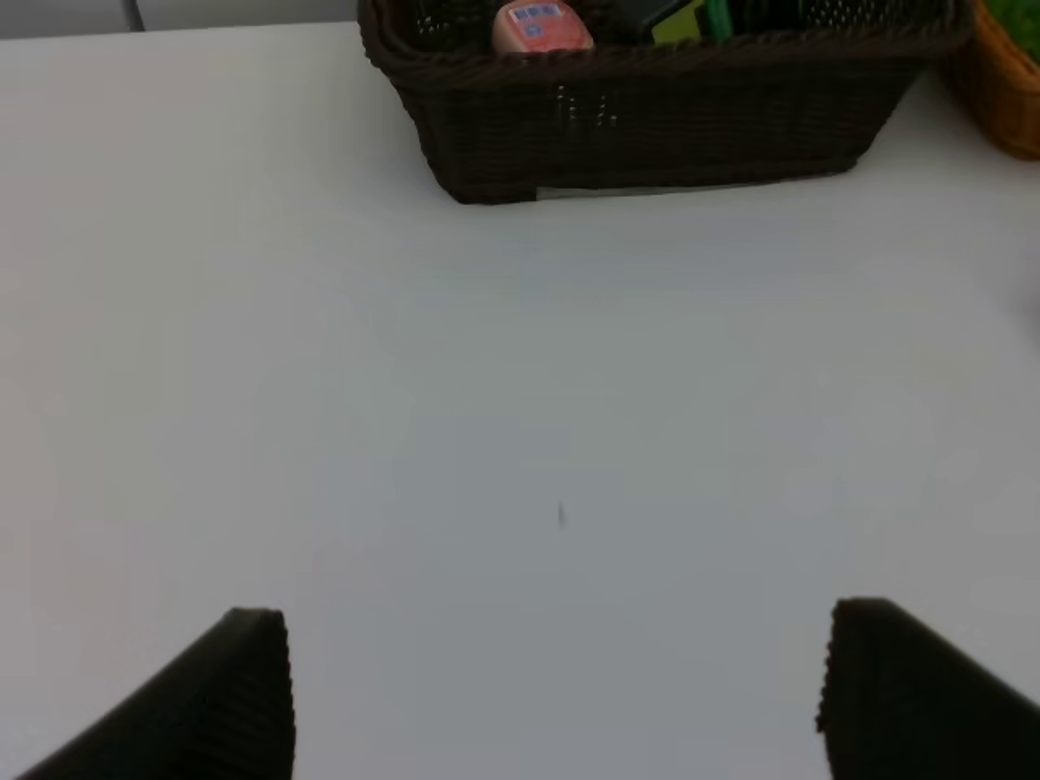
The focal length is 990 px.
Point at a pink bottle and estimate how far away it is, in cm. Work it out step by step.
Location: (546, 25)
Edge pixels: (494, 27), (581, 24)
Apparent span = √((581 - 494)² + (27 - 24)²) = 87 px
True span ≈ 5.0 cm
Depth = focal length × true span / apparent span = 990 × 5.0 / 87 = 56.9 cm
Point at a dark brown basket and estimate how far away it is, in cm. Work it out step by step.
Location: (771, 106)
Edge pixels: (403, 101), (897, 101)
Apparent span = 897 - 403 = 494 px
True span ≈ 25.4 cm
Depth = focal length × true span / apparent span = 990 × 25.4 / 494 = 50.9 cm
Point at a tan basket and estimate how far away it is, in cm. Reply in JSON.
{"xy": [995, 77], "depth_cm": 55.9}
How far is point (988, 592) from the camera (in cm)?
41.2
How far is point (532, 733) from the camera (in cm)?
37.6
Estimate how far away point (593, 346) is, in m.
0.489
